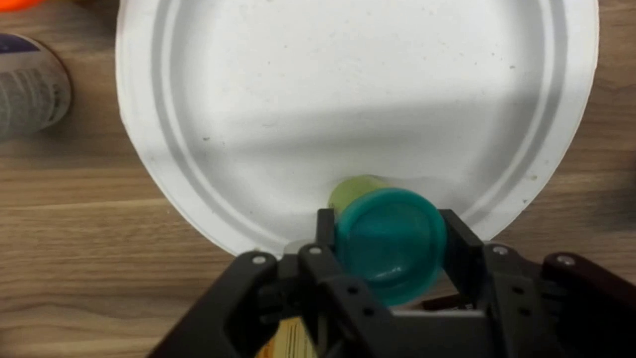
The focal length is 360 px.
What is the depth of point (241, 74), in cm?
18.4
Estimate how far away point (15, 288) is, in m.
0.236
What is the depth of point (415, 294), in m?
0.152
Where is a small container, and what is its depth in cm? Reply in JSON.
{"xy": [34, 77], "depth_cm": 16.1}
